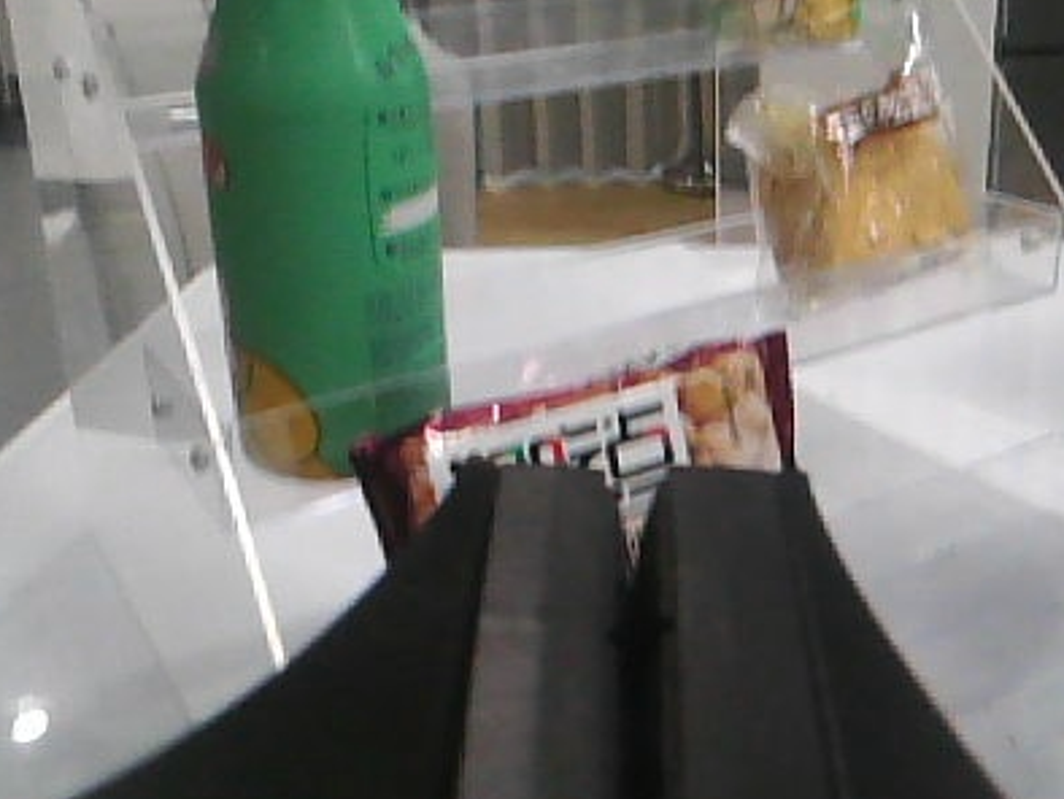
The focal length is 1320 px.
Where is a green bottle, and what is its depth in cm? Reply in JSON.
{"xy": [314, 93], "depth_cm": 35.6}
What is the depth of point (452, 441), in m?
0.355
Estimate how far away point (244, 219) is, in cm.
36.9
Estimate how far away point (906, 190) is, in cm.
50.7
